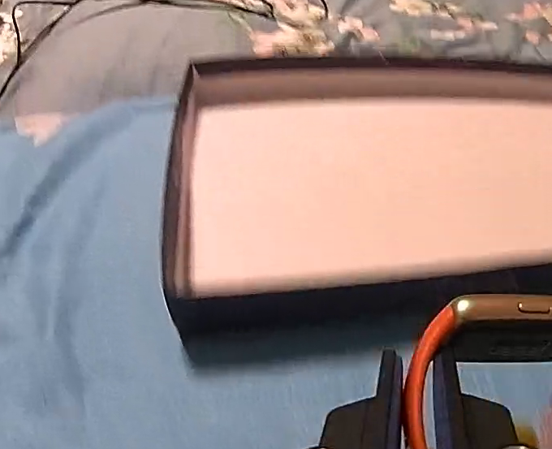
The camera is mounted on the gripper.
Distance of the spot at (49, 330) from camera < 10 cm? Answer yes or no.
no

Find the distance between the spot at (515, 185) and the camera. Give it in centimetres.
About 28.0 cm.

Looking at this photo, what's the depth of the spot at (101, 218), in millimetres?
The camera is 267 mm from the spot at (101, 218).

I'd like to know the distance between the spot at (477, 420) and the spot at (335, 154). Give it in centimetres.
Estimated: 23.0 cm.

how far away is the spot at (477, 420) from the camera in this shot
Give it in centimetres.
About 8.5 cm.

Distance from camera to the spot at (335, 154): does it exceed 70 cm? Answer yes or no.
no

